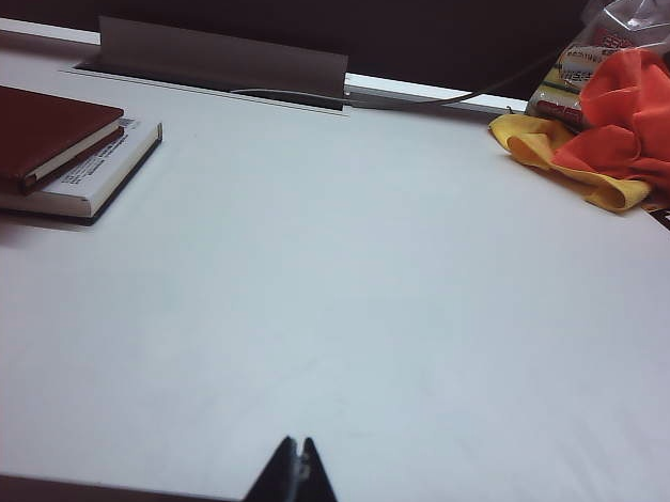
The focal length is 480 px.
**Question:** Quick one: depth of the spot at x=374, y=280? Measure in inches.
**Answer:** 14.4 inches

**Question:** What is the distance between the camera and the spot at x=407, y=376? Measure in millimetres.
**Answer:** 291 millimetres

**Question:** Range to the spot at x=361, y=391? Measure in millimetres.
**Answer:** 277 millimetres

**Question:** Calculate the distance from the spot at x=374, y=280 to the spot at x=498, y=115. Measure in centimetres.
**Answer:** 53.4 centimetres

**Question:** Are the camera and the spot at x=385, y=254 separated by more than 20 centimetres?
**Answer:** Yes

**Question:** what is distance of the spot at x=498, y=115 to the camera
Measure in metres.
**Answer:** 0.782 metres

